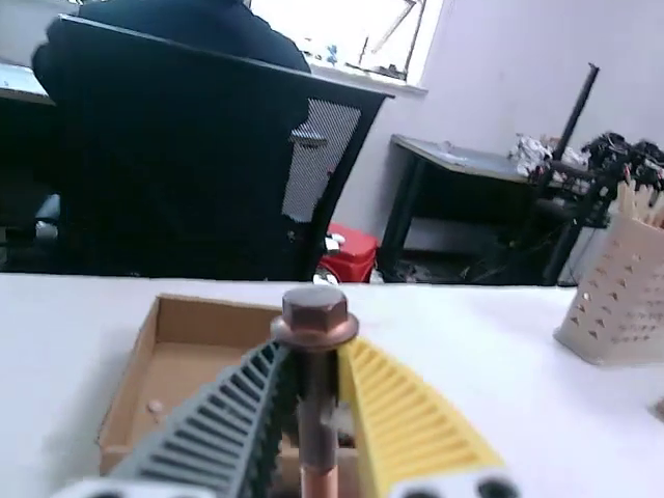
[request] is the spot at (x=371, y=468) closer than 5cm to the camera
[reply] No
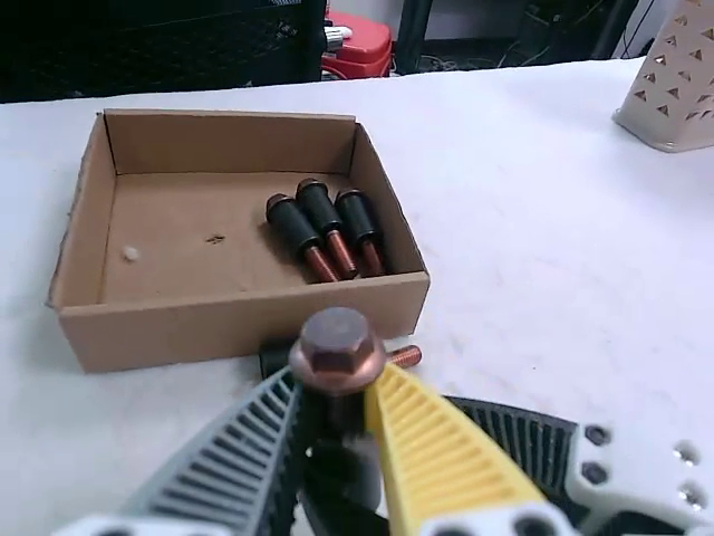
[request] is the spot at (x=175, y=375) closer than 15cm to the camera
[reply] No
